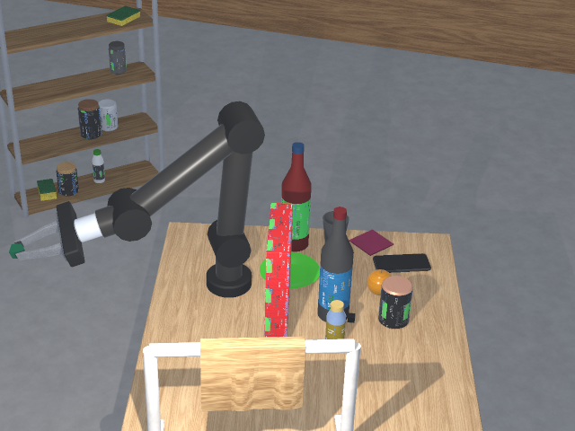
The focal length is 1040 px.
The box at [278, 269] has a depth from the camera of 2.28m.
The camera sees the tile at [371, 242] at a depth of 2.76m.
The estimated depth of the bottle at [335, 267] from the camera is 2.39m.
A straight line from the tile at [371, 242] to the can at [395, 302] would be 0.36m long.
